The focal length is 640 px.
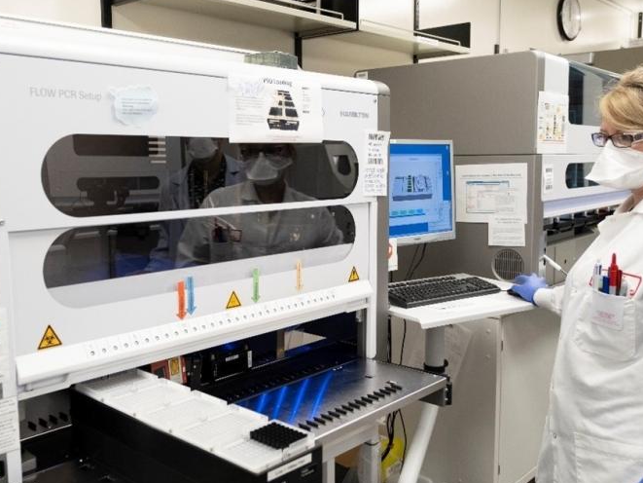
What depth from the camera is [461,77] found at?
2437 mm

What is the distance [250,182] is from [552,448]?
1.03 metres

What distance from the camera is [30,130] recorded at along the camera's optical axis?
0.95m

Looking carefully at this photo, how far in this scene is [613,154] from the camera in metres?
1.52

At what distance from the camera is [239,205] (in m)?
1.30

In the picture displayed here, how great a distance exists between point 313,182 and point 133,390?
2.12 ft

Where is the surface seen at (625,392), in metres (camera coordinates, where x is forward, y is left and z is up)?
(1.44, -0.67, -0.33)

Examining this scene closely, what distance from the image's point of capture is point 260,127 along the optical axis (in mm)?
1273

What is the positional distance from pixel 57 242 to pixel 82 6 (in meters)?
1.11

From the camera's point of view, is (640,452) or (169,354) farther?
(640,452)

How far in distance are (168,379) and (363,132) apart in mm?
724

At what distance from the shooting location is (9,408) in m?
0.97

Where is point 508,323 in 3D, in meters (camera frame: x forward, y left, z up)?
(2.25, -0.65, -0.29)

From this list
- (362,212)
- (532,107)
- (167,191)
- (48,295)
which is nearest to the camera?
(48,295)

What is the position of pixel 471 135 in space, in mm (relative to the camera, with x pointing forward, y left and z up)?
(2451, -570, 403)

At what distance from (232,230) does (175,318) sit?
279 mm

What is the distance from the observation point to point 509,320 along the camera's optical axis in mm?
2251

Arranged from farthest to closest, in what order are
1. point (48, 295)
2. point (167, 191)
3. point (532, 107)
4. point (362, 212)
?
point (532, 107) > point (362, 212) > point (167, 191) > point (48, 295)

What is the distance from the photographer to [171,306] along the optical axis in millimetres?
1183

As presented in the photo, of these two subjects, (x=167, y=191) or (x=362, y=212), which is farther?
(x=362, y=212)

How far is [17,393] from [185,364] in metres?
0.38

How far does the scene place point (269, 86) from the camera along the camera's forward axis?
1284 mm

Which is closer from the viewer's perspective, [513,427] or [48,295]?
[48,295]
